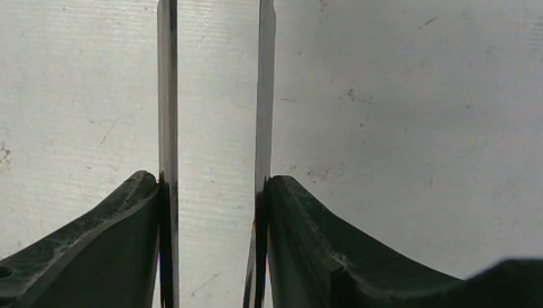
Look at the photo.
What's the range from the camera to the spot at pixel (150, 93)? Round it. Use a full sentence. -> The photo places the spot at pixel (150, 93) at a depth of 25 centimeters.
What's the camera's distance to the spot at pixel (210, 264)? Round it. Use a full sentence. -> The depth of the spot at pixel (210, 264) is 27 centimeters.
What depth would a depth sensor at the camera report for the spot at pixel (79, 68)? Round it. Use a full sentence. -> In camera coordinates, the spot at pixel (79, 68) has a depth of 24 centimeters.
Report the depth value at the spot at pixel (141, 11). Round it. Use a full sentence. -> In this image, the depth of the spot at pixel (141, 11) is roughly 24 centimeters.
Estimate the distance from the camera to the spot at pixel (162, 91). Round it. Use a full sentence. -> The z-distance from the camera to the spot at pixel (162, 91) is 25 centimeters.
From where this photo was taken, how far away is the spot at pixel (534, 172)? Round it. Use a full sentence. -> In this image, the depth of the spot at pixel (534, 172) is roughly 26 centimeters.
